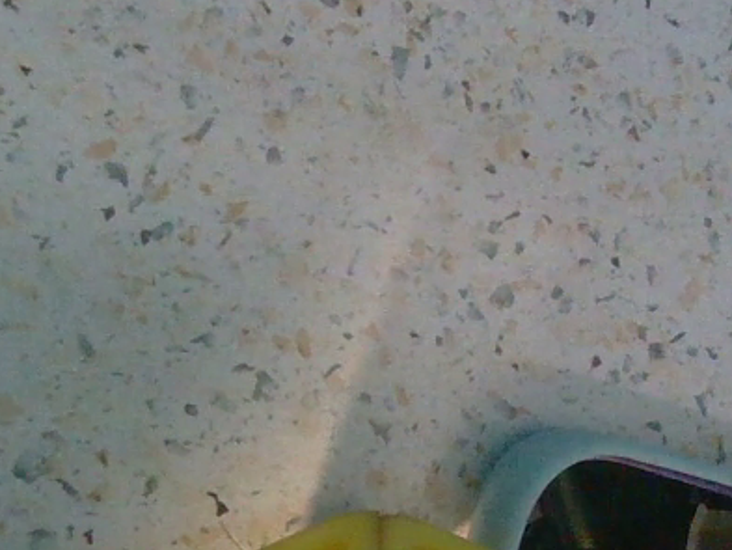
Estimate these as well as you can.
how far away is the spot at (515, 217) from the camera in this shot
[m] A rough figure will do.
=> About 0.10 m.
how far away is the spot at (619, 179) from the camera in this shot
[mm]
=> Somewhere near 112 mm.
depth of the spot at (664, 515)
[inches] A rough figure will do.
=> It's about 4 in away.
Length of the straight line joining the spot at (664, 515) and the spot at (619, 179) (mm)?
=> About 50 mm.
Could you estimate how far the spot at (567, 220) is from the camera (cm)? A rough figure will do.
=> About 11 cm from the camera.
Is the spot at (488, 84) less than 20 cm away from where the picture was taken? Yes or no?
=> Yes
